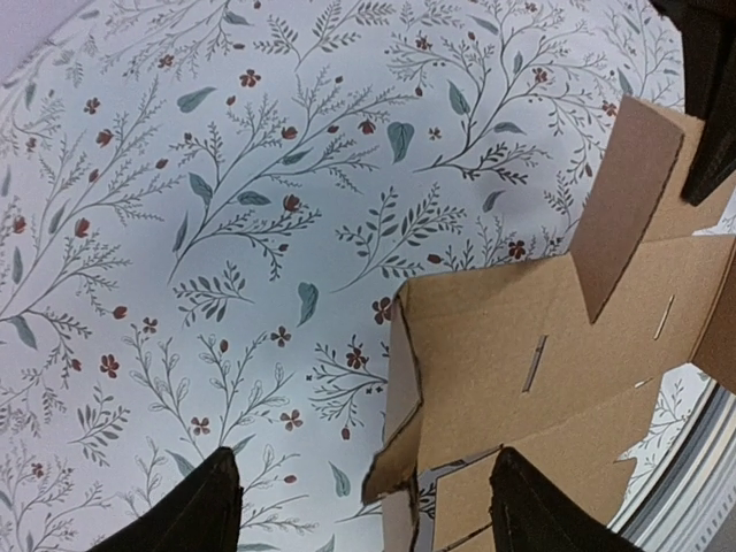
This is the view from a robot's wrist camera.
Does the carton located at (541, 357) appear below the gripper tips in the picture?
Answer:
No.
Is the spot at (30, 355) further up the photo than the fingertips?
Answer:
Yes.
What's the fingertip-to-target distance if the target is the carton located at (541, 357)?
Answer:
It measures 92 mm.
